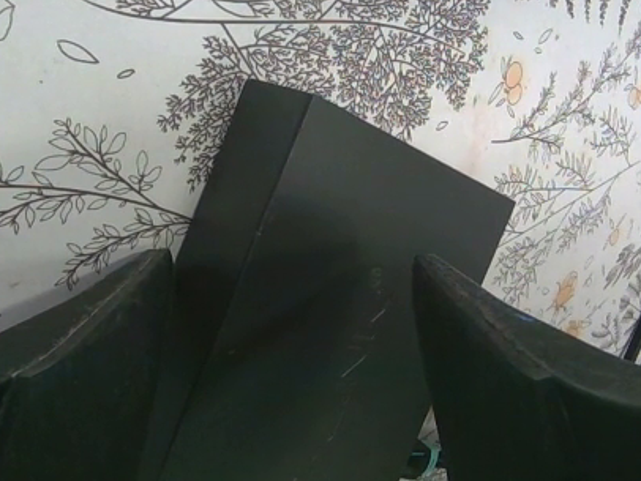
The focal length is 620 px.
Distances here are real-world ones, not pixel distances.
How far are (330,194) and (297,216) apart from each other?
1.1cm

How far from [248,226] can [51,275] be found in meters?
0.045

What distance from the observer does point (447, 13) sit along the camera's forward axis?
0.190 metres

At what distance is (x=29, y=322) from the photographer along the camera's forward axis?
97mm

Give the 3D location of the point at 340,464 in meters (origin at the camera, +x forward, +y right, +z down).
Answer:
(0.188, 0.006, 0.066)

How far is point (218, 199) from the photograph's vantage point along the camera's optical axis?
0.148 meters

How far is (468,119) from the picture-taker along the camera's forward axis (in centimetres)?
21.5

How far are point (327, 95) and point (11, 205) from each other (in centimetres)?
8.6

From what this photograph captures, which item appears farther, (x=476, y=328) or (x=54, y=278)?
(x=54, y=278)

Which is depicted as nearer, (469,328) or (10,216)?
(469,328)

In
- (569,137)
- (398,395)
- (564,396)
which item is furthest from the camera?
(569,137)

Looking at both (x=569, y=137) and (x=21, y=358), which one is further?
(x=569, y=137)

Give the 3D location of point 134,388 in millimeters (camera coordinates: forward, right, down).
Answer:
(119, -35, 28)

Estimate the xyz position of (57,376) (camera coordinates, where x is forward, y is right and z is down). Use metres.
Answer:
(0.082, -0.035, 0.018)

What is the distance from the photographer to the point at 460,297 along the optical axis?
4.44 inches

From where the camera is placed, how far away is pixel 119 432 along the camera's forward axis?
0.361 ft

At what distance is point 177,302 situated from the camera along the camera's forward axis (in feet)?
0.501

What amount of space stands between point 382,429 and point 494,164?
4.16 inches

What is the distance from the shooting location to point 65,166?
0.128 metres

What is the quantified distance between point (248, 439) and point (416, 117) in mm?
108

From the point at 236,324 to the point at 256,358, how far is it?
13mm

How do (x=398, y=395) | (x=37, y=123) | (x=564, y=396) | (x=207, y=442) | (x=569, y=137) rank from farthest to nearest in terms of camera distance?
(x=569, y=137) → (x=398, y=395) → (x=207, y=442) → (x=37, y=123) → (x=564, y=396)

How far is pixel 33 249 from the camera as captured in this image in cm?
13.0
